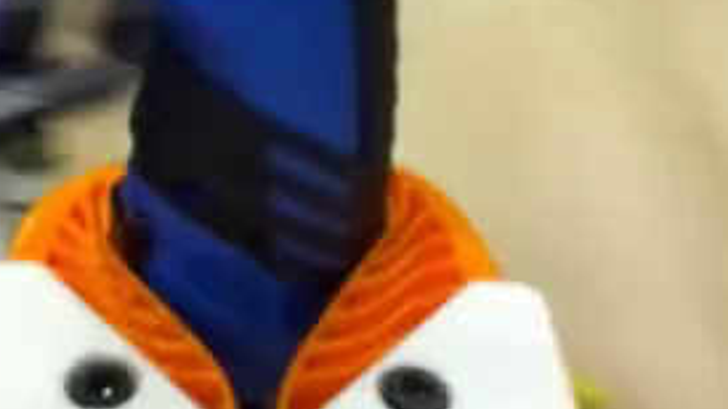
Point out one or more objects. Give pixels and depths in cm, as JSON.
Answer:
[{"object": "screwdriver", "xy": [253, 123], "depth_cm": 15.9}]

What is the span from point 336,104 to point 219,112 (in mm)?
20

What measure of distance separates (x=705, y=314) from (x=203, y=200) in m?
0.462

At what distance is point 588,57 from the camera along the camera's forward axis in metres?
0.719

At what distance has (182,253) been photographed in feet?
0.553

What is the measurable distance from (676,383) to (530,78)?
0.251m

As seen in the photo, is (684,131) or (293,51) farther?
(684,131)

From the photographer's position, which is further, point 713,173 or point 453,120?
point 453,120

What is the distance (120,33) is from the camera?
749mm

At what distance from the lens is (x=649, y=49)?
71.6 cm

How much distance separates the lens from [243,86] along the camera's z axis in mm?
156

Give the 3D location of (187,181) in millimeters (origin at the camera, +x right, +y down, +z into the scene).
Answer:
(-30, -4, 165)

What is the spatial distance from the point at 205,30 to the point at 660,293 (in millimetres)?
476

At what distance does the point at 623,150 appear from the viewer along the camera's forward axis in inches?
25.88

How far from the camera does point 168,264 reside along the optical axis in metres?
0.169

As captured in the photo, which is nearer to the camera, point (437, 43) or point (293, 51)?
point (293, 51)

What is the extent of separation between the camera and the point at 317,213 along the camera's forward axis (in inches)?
6.44

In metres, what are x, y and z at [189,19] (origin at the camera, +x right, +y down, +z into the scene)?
(-0.028, -0.030, 0.153)
